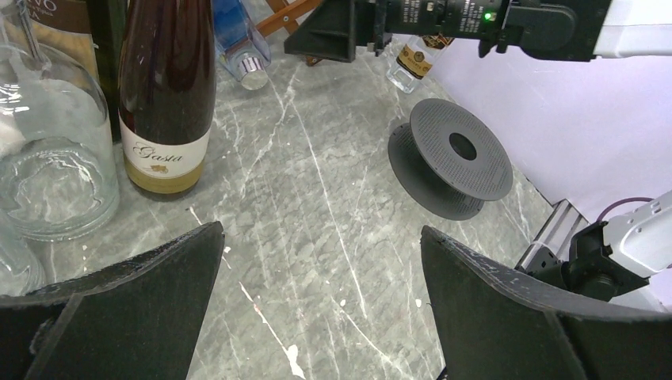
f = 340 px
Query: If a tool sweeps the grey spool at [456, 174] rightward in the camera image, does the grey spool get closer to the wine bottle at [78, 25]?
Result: no
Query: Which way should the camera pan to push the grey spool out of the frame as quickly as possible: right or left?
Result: left
